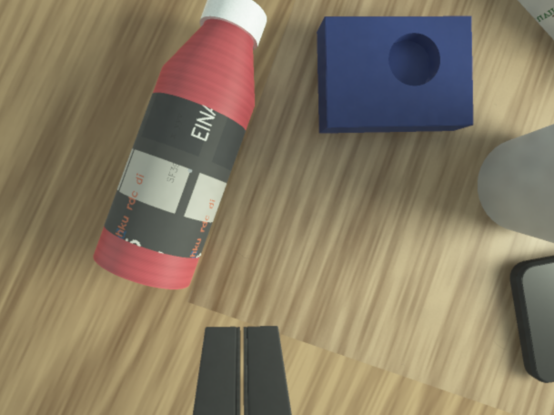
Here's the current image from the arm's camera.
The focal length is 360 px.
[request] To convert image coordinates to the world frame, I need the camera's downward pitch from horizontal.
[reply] approx. 83°
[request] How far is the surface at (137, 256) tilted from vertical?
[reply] approx. 90°
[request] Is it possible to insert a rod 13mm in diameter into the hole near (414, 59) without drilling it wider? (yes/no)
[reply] yes
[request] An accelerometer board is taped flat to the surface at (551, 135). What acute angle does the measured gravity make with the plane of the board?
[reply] approx. 8°
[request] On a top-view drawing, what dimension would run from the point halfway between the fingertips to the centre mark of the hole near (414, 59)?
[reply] approx. 148mm
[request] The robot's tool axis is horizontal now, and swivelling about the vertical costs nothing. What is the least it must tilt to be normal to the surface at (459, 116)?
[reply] approx. 90°
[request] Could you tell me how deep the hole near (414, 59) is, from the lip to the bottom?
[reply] approx. 9mm
